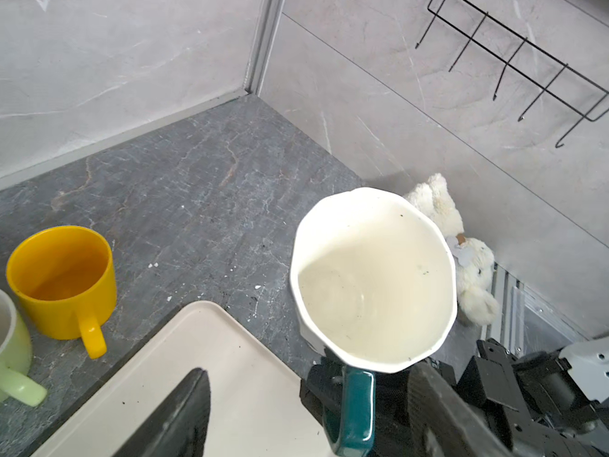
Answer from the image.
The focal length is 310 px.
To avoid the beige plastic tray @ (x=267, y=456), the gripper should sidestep right.
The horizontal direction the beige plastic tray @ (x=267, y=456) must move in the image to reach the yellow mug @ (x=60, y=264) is left.
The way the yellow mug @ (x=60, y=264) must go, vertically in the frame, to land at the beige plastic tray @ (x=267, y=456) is down.
